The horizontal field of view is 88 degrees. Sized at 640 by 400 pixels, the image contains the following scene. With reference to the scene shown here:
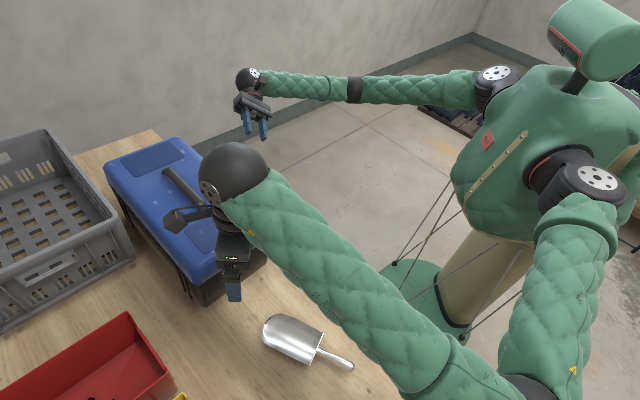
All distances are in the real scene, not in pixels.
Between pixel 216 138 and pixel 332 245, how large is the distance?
2.193 meters

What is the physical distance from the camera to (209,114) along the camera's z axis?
2.218m

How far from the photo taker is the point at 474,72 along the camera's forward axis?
1.086 metres

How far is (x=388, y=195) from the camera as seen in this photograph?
2.429m

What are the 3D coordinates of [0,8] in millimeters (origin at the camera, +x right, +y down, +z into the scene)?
(-1185, -710, 1223)

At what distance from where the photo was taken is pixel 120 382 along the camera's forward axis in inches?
25.22

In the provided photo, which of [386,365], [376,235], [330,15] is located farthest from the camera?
[330,15]

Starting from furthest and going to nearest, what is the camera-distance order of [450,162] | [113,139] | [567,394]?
[450,162] > [113,139] > [567,394]

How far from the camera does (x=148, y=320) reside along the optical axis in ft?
2.394

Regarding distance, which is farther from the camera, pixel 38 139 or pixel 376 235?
pixel 376 235

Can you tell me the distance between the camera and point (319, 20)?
2452 millimetres

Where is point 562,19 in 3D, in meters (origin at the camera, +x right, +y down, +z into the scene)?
(0.553, -0.411, 0.751)

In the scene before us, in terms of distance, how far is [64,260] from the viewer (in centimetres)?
78.3

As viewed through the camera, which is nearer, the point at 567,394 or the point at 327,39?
the point at 567,394

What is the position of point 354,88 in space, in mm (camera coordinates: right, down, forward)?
(139, -449, 1328)

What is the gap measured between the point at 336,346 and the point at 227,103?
6.381ft

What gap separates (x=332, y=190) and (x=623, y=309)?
1964 mm

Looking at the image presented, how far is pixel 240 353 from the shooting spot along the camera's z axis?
0.711 metres

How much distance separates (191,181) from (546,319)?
743 mm

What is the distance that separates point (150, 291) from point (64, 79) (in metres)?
1.301

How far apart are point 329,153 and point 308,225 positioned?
2.315 m

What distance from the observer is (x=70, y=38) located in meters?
1.428
